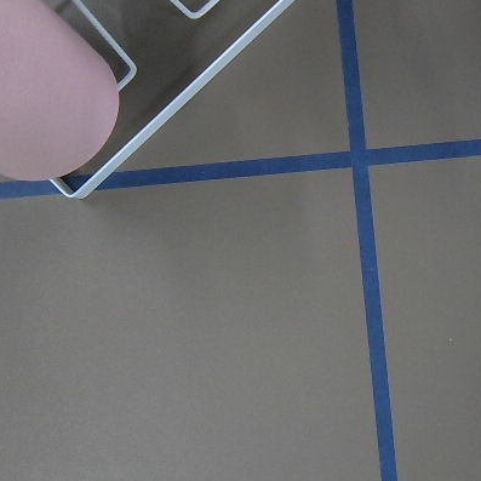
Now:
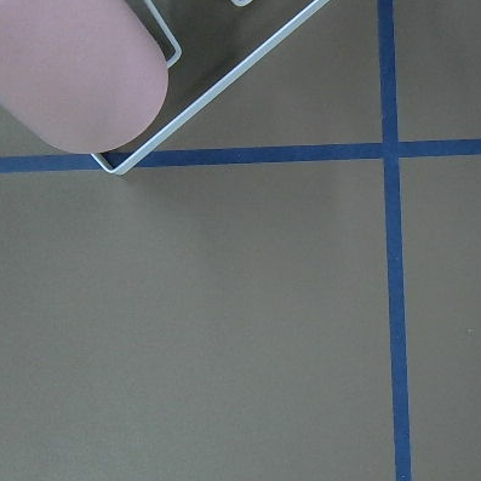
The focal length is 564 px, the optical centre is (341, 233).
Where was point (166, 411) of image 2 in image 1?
[142, 440]
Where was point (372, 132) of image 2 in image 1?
[339, 141]
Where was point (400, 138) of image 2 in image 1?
[368, 146]
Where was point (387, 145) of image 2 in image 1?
[355, 154]
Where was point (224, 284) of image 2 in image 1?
[195, 305]
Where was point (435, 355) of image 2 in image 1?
[416, 367]
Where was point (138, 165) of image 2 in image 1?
[99, 188]
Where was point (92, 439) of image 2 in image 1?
[68, 472]
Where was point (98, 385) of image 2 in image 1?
[71, 417]
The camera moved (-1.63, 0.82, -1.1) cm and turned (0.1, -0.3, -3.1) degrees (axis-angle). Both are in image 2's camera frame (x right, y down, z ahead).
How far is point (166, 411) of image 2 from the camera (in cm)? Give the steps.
In image 1: (142, 440)
Lens distortion: small
With the camera's turn undone = (142, 440) rotated by (-0.1, 0.3, 3.1) degrees = (134, 430)
Parallax in x = 134 − 166 = -32 px
Pixels from centre = 134 − 341 = -207 px
Depth = (focal length × move right − pixels from centre × move ahead) / parallax = (564 × (-1.63) − (-207) × (-1.1)) / (-32) = (-919.32 − 227.7) / (-32) = -1147.02 / (-32) = 35.8 cm
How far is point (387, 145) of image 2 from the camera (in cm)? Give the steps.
In image 1: (355, 154)
Lens distortion: small
With the camera's turn undone = (355, 154) rotated by (-0.1, 0.3, 3.1) degrees = (362, 156)
Parallax in x = 362 − 387 = -25 px
Pixels from centre = 362 − 341 = 21 px
Depth = (focal length × move right − pixels from centre × move ahead) / parallax = (564 × (-1.63) − 21 × (-1.1)) / (-25) = (-919.32 − (-23.1)) / (-25) = -896.22 / (-25) = 35.8 cm
